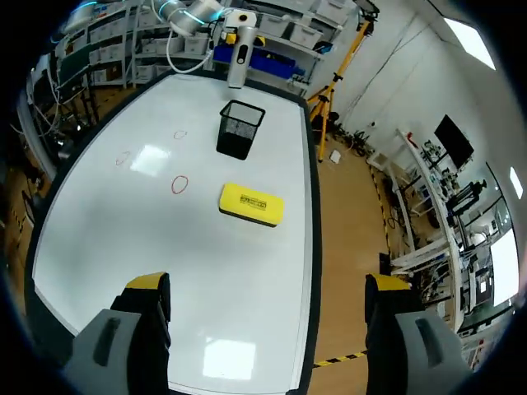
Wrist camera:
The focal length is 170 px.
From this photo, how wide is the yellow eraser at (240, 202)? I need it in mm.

54 mm

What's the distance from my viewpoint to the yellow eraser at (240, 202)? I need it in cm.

28.7 cm

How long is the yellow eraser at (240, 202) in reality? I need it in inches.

4.2 in

